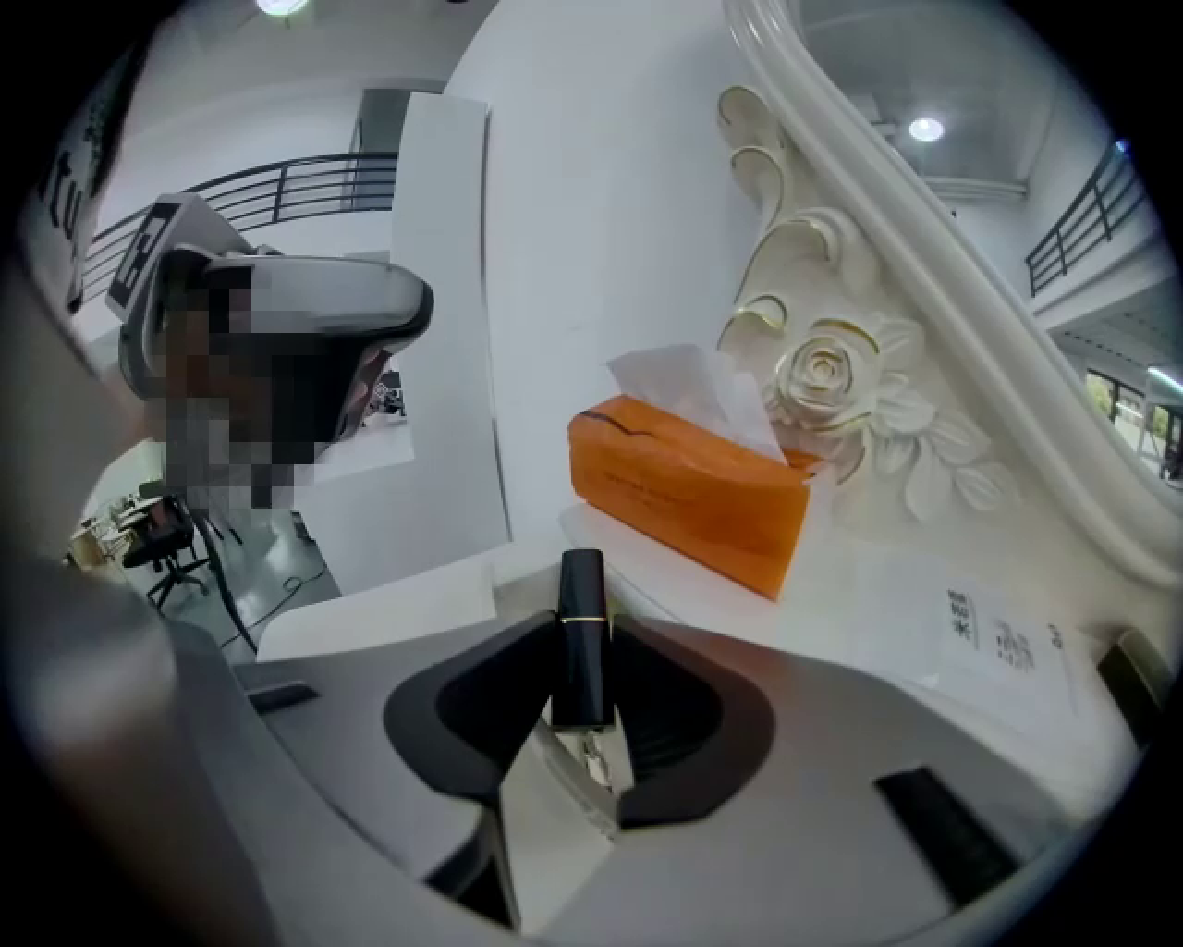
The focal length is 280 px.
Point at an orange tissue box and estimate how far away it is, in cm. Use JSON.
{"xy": [695, 491], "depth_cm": 12.7}
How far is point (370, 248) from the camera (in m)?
1.848
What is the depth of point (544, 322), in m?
0.442
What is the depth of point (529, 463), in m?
0.664
